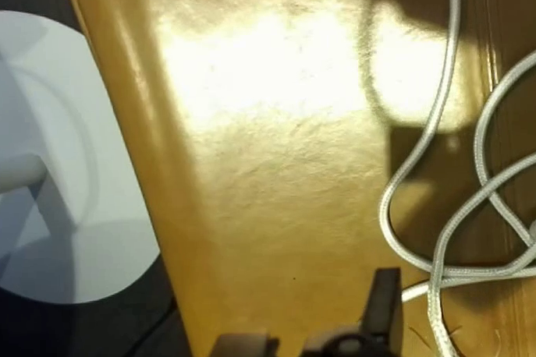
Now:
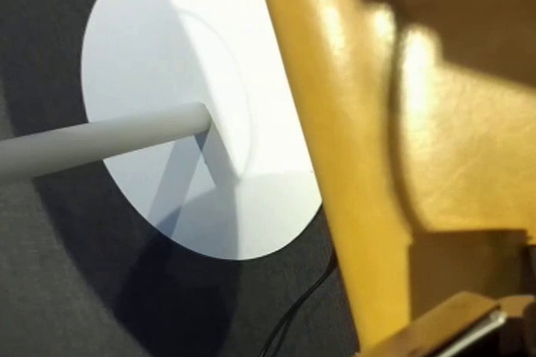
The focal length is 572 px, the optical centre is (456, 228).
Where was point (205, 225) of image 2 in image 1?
[37, 271]
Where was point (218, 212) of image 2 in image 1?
[52, 258]
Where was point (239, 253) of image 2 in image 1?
[76, 297]
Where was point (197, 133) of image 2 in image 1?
[31, 184]
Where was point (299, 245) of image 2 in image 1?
[140, 287]
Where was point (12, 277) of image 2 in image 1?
out of view
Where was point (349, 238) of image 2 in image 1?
[191, 316]
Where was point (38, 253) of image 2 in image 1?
out of view
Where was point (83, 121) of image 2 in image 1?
out of view
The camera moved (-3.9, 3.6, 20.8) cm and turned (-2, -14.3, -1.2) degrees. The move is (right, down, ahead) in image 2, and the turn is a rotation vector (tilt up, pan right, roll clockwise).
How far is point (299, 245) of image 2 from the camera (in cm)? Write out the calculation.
Same point in image 1: (140, 287)
Lens distortion: small
With the camera's turn undone = (140, 287) rotated by (2, 14.3, 1.2) degrees = (307, 258)
Shift in y = 258 − 245 = 13 px
Pixels from centre = 258 − 228 = 30 px
Depth = (focal length × move down − pixels from centre × move ahead) ÷ shift = (572 × 3.6 − 30 × 20.8) ÷ 13 = (2059.2 − 624) ÷ 13 = 1435.2 ÷ 13 = 110.4 cm
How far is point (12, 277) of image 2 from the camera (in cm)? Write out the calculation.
Same point in image 1: out of view, so can't triangulate
Depth ≈ 149.0 cm
